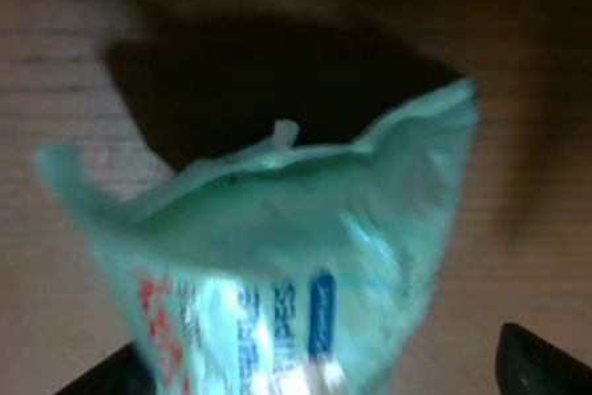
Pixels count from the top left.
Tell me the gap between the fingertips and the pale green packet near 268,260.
~1.4 in.

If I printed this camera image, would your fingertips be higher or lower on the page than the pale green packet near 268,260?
Lower.

